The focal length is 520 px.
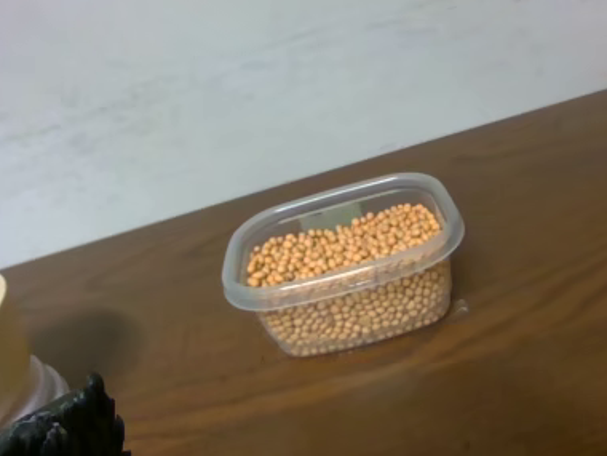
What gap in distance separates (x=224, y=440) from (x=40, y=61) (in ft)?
1.404

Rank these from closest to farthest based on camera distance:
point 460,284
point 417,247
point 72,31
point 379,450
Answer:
point 379,450 < point 417,247 < point 460,284 < point 72,31

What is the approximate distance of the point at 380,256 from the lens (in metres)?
0.335

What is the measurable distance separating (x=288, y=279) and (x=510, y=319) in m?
0.148

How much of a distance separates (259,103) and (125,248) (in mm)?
225

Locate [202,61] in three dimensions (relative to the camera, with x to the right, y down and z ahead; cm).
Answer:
(-10.3, -17.2, 55.5)

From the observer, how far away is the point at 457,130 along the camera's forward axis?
604 millimetres

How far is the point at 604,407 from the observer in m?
0.249

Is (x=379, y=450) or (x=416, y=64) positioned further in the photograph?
(x=416, y=64)

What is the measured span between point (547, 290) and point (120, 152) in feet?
1.527

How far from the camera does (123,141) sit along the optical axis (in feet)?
1.939

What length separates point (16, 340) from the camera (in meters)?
0.339

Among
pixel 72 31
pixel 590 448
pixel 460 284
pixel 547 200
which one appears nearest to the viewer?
pixel 590 448

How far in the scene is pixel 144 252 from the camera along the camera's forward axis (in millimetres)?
593

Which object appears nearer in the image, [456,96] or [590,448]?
[590,448]

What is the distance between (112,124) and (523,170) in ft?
1.408

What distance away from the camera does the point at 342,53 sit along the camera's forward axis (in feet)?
1.824

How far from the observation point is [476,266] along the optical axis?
1.254 ft

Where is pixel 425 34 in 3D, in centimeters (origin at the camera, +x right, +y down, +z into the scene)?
(13.3, -20.8, 55.1)

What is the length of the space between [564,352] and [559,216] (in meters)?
0.152

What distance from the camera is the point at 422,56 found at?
0.561m

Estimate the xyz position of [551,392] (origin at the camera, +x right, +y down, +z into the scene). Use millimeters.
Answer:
(136, 90, 267)

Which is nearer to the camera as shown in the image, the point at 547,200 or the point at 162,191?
the point at 547,200
